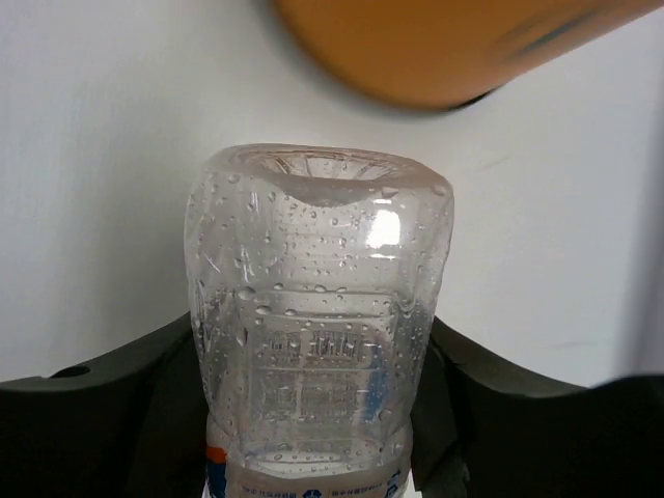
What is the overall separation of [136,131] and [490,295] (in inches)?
11.36

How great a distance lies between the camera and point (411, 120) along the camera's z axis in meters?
0.302

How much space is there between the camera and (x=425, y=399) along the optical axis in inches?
4.17

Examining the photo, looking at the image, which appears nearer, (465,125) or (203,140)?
(203,140)

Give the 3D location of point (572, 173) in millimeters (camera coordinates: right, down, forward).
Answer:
(205, -70, 344)

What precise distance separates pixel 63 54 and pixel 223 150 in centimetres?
10.7

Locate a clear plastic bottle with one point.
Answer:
(317, 301)

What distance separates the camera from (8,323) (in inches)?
9.76

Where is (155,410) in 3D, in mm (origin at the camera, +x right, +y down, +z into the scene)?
(-37, 32, 84)

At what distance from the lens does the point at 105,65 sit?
248 millimetres

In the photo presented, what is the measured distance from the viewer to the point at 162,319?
0.888 feet

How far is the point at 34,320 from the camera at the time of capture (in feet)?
0.824

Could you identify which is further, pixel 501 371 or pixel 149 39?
pixel 149 39

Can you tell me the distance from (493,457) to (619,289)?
389 millimetres

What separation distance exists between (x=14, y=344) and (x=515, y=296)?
364mm

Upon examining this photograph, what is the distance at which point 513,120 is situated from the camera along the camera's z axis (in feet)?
1.064

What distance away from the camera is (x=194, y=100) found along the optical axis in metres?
0.263

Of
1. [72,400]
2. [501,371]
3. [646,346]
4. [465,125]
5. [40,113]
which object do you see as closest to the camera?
[72,400]
